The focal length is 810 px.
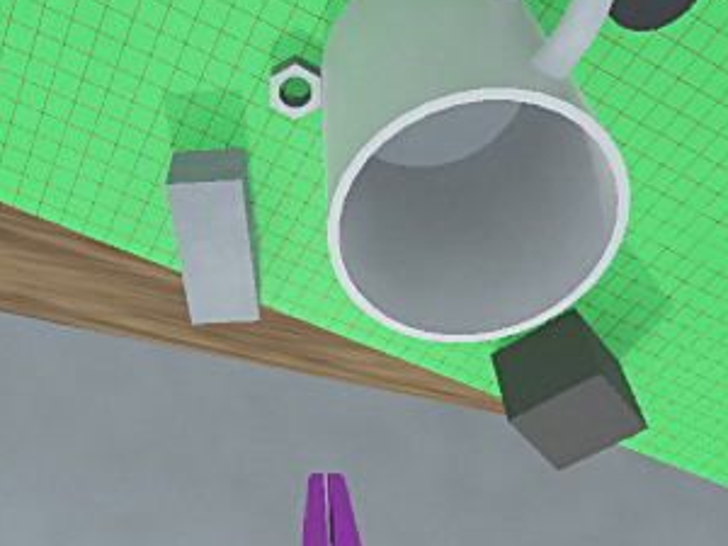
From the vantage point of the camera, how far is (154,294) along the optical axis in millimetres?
380

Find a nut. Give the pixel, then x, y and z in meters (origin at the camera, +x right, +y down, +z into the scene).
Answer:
(294, 103), at (-0.028, -0.066, 0.321)

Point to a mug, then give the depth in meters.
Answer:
(484, 173), 0.326 meters

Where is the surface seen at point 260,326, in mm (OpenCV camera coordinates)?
(-51, 26, 395)

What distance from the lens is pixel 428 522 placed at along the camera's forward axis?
0.788 m

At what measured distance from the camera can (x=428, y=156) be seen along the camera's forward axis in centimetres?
34.1

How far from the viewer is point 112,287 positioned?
0.376 meters

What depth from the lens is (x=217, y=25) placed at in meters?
0.307

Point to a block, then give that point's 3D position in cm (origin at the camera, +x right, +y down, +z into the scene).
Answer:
[214, 234], at (-6.2, -1.6, 32.9)

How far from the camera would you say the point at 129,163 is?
33.7 centimetres

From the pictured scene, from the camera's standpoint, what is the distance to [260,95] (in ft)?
1.064

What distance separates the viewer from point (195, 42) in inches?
12.21

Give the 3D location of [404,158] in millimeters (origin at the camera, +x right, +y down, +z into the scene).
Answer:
(16, -47, 341)
